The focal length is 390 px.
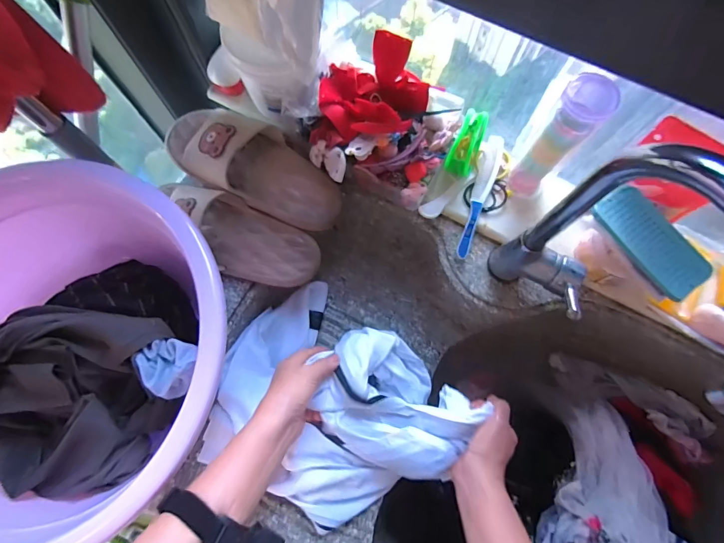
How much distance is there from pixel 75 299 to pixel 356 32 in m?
0.493

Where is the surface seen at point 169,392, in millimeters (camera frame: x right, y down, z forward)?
(-203, 128, 417)

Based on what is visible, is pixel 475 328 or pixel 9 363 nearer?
pixel 9 363

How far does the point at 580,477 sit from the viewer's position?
1.981ft

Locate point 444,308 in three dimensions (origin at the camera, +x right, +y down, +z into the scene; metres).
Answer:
(0.134, 0.060, 0.641)

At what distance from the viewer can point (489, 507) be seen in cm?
40.6

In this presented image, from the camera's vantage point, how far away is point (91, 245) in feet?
1.729

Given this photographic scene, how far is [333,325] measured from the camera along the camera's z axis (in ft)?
2.020

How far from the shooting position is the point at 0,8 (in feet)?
0.939

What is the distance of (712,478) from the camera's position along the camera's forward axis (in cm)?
62.3

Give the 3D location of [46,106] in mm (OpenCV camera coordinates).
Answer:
(-322, -169, 403)

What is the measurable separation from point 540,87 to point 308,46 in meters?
0.307

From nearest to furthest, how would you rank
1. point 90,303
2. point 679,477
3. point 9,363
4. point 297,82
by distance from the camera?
point 9,363
point 90,303
point 297,82
point 679,477

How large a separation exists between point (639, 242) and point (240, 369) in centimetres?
52.2

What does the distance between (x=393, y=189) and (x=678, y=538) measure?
2.103 ft

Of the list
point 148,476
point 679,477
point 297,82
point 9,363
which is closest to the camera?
point 148,476

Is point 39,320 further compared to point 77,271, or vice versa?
point 77,271

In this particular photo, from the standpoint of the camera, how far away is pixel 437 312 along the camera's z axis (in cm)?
63.1

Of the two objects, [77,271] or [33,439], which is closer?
[33,439]

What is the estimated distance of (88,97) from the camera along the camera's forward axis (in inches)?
17.00

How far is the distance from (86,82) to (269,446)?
16.87 inches

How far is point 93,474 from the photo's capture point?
0.408m

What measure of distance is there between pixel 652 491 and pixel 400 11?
76.7 centimetres
